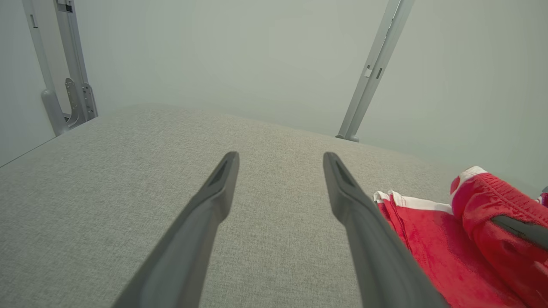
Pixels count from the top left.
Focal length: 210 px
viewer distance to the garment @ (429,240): 247 mm.
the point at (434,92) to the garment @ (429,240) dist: 661 mm.
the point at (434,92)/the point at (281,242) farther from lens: The point at (434,92).
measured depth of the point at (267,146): 363 mm.
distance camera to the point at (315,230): 237 mm.
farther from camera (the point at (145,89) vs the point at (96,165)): The point at (145,89).
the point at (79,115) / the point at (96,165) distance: 782 mm.
